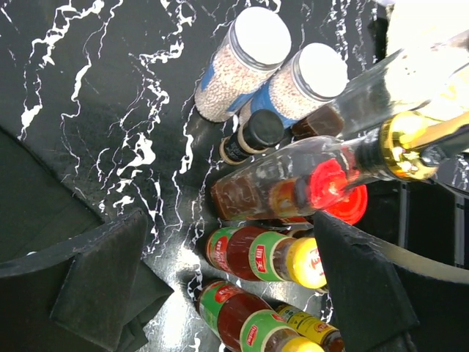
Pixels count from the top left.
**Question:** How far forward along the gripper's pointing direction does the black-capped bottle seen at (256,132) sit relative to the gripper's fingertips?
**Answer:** That'd be 14.1 cm.

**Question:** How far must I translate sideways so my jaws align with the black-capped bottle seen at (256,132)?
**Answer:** About 2.2 cm to the right.

